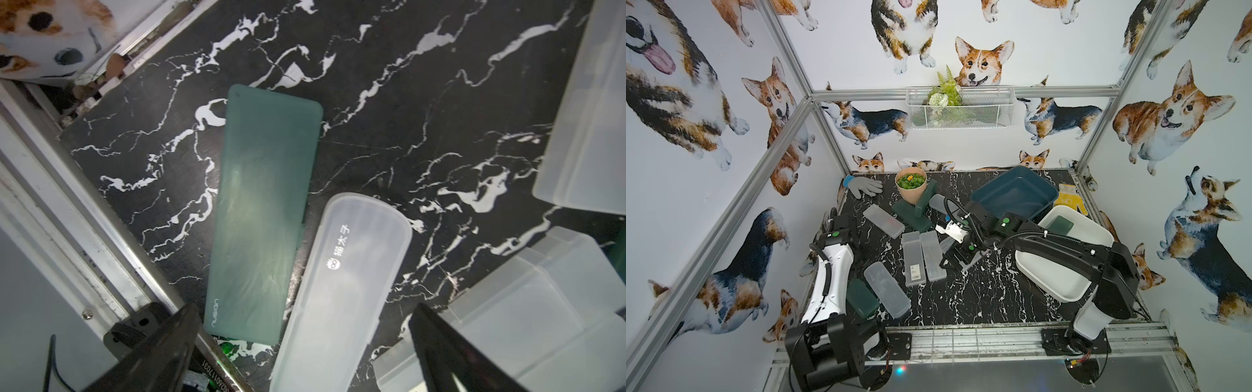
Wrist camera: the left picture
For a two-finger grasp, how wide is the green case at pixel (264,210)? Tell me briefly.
Something like 68 millimeters.
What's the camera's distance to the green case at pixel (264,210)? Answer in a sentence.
It's about 171 millimeters away.
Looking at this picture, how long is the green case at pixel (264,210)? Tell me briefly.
Looks like 194 millimeters.
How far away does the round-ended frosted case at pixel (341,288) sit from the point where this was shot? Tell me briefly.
About 189 millimeters from the camera.
